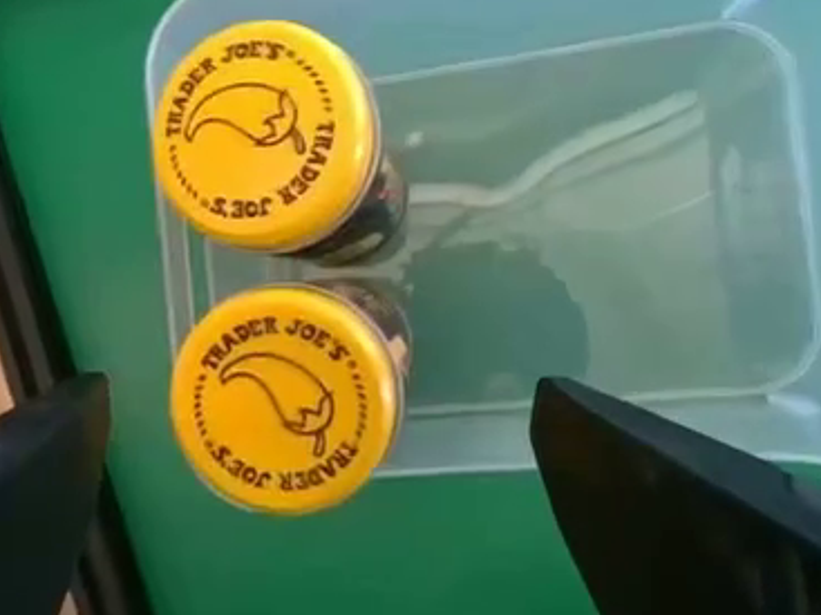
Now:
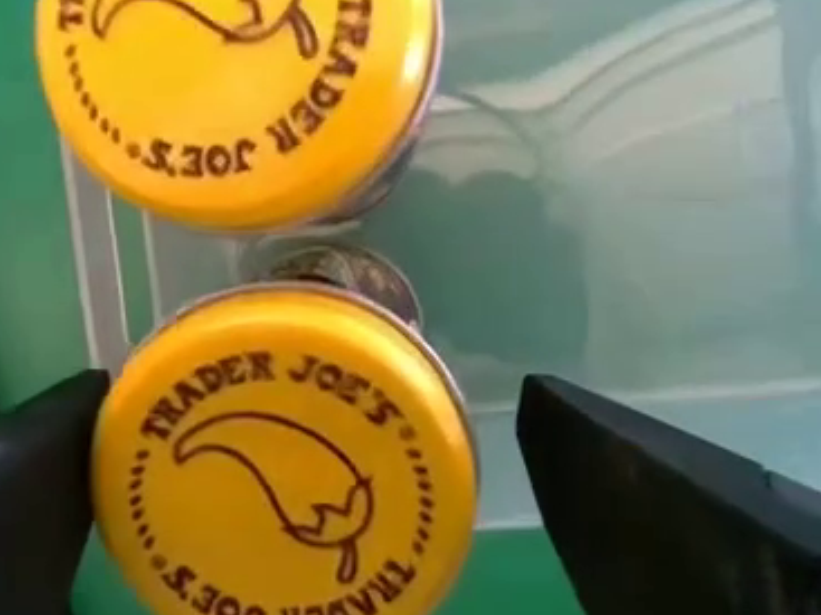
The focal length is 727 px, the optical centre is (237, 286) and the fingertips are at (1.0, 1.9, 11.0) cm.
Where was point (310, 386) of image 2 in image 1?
[297, 337]
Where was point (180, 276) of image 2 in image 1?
[230, 280]
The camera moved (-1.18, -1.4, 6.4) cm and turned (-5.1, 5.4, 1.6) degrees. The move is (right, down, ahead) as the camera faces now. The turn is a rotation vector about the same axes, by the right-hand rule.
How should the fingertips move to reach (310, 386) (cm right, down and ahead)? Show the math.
Match in image 1: (297, 337)
Lens distortion: small
Corrected for the turn = (297, 337) rotated by (5.1, -5.4, -1.6) degrees = (229, 271)
Shift in y = 271 - 386 = -115 px
Pixels from centre = 271 - 286 = -15 px
Depth = (focal length · move down - pixels from centre · move ahead) / shift = (727 · (-1.4) - (-15) · 6.4) / (-115) = (-1017.8 - (-96)) / (-115) = -921.8 / (-115) = 8.0 cm
Right of the camera = (x - centre x) · depth / focal length = (310 - 237) · 8.0 / 727 = 0.8 cm
Down from the camera = (y - centre y) · depth / focal length = (386 - 286) · 8.0 / 727 = 1.1 cm
Offset = (right, down, depth) - fingertips = (0.8, 1.1, 8.0) - (1.0, 1.9, 11.0) = (-0.2, -0.8, -3.0) cm
Is that point where the fingertips would close? maybe
